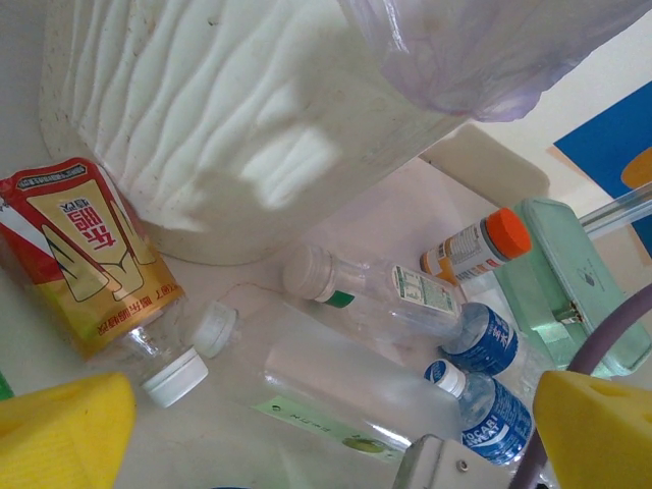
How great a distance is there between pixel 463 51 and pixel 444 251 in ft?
1.07

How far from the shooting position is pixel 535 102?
19.2 cm

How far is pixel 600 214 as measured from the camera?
0.81m

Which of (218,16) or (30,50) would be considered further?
(30,50)

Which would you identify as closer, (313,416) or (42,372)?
(42,372)

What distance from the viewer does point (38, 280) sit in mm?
179

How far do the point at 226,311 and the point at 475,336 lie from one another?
9.79 inches

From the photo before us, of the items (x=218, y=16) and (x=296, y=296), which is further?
(x=296, y=296)

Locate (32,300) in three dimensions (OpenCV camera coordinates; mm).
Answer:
(-151, 29, 204)

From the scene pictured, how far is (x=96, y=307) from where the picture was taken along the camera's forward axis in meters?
0.18

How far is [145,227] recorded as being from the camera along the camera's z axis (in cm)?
24.6

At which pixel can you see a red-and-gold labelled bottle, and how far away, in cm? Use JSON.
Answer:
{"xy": [92, 255], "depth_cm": 18.4}

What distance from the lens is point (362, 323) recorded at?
1.100 feet

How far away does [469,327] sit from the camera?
0.38m

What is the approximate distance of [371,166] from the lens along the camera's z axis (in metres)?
0.21

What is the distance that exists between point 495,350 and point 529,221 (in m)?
0.23

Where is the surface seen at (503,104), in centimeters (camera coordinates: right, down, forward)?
(7.9, -6.2, 17.7)

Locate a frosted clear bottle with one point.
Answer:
(336, 372)

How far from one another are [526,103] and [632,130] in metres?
0.61
